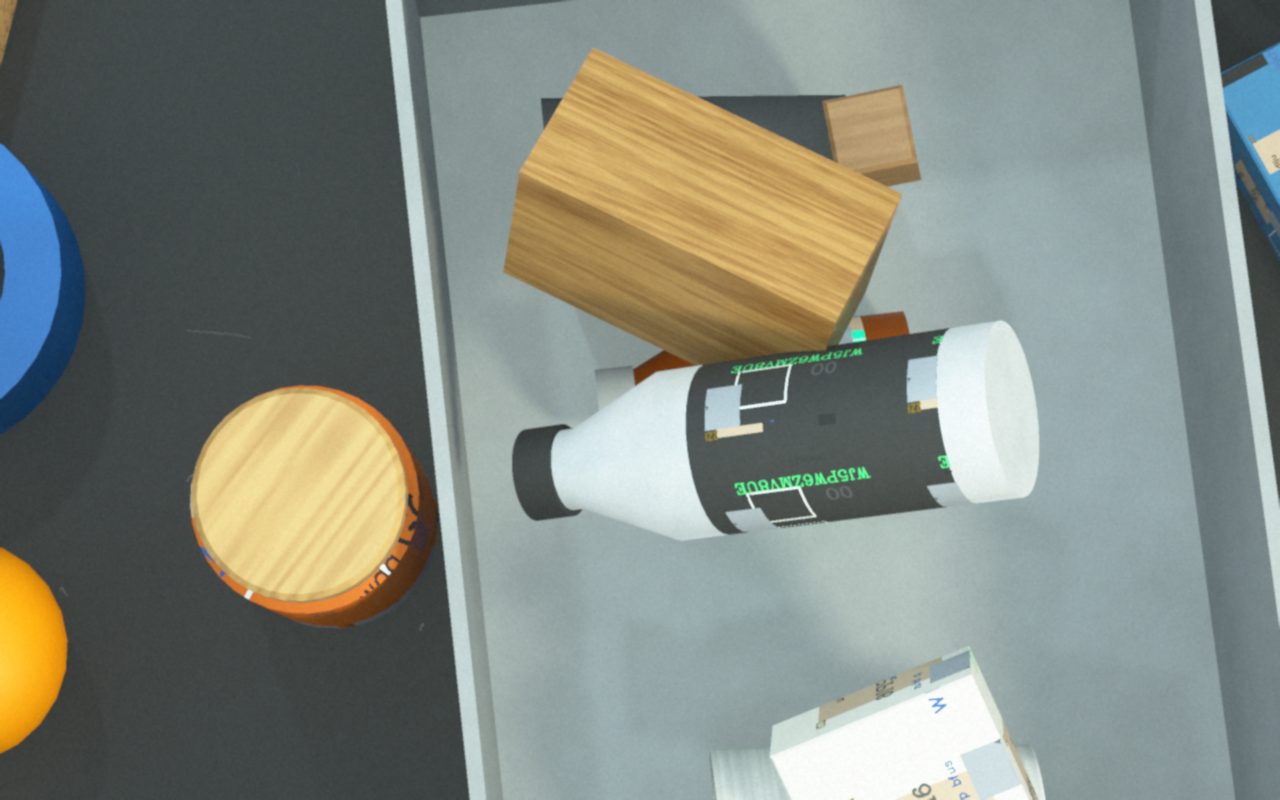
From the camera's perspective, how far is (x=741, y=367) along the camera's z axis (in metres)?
1.010

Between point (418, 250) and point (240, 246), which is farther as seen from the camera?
point (240, 246)

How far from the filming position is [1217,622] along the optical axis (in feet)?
3.654

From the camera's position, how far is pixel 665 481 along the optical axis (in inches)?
39.63

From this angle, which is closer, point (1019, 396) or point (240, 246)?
point (1019, 396)

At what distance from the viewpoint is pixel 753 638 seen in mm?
1125

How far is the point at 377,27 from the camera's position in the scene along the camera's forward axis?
115.4 cm

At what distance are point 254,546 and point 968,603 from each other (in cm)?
26.3

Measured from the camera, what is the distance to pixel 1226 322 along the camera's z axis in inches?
40.88

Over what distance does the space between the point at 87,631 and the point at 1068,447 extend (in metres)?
0.347

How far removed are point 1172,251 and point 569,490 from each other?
23.7cm

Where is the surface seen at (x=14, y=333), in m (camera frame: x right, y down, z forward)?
(-0.210, -0.022, 1.093)

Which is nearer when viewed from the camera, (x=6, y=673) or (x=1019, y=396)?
(x=1019, y=396)

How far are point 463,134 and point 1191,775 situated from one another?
33.7 cm

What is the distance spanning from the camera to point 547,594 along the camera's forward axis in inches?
44.37

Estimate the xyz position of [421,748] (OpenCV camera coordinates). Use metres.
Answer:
(-0.076, 0.120, 1.124)

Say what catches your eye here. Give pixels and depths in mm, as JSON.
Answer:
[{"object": "block", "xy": [692, 222], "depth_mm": 996}]

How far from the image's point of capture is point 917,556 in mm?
1128
